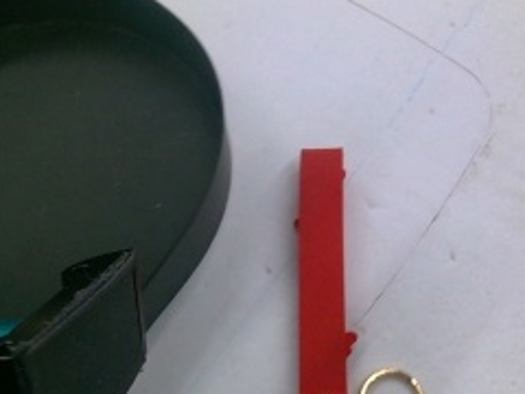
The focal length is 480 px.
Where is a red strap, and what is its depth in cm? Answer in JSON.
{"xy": [327, 342], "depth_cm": 16.2}
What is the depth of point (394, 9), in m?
0.221
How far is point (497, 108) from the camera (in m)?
0.206
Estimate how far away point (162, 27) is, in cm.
19.2
